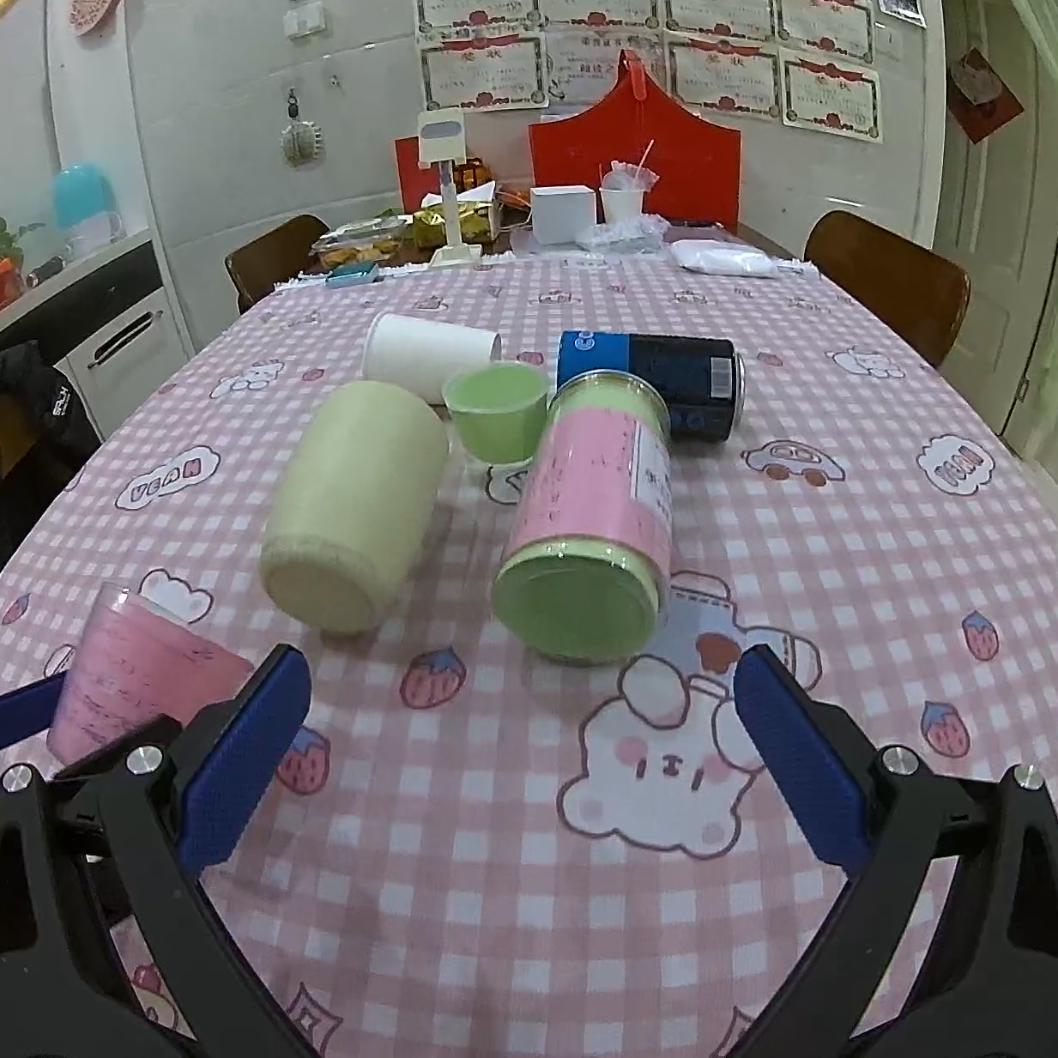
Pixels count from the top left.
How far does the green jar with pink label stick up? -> 6.6 centimeters.
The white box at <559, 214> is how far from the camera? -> 74.2 centimeters.
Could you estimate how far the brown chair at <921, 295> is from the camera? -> 55.6 centimeters.
